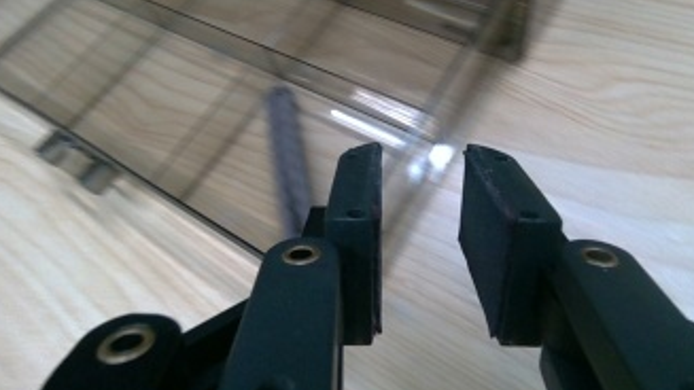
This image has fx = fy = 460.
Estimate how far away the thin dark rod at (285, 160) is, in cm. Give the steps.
Actual size ≈ 1.3 cm
Endpoints: (271, 163), (307, 157)
Size in pixels = √((307 - 271)² + (163 - 157)²) = 36 px
Distance = focal length × actual size / size in pixels = 460 × 1.3 / 36 = 16.6 cm
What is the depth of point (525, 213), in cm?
7.3
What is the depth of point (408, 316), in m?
0.14
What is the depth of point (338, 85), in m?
0.18
